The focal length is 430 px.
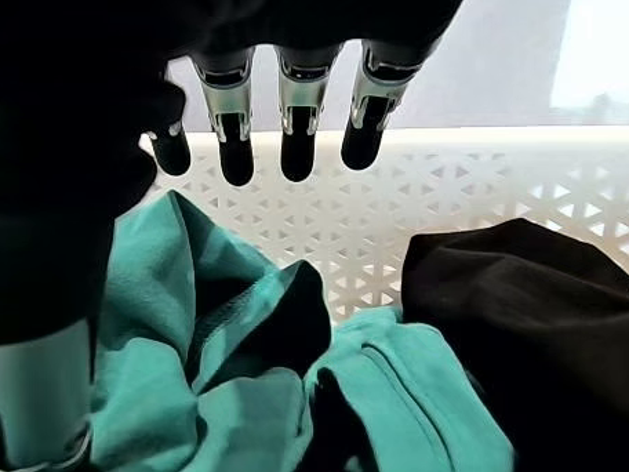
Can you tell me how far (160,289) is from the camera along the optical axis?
0.134 meters

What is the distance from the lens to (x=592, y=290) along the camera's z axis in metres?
0.173

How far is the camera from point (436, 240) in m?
0.239

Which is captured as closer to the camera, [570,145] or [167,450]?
[167,450]

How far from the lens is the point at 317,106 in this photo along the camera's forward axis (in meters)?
0.153

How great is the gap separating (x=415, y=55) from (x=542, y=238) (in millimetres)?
153

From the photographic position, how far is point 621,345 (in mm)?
125

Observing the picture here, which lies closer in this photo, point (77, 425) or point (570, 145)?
point (77, 425)

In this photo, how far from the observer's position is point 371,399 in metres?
0.117

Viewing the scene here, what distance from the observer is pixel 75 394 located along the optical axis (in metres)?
0.065

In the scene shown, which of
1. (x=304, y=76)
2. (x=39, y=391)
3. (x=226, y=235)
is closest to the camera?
(x=39, y=391)

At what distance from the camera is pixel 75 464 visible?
0.231ft

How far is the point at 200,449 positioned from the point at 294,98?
0.364 feet

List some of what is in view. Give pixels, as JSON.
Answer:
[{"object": "black garment", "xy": [586, 384]}, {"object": "teal garment", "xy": [258, 451]}]

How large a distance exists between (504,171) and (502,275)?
72 millimetres

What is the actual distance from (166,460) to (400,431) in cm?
5.9

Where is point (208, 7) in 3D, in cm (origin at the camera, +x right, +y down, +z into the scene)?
(-1.5, -3.2, 6.3)

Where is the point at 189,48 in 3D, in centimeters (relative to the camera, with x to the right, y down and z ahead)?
(-1.8, -2.6, 6.3)
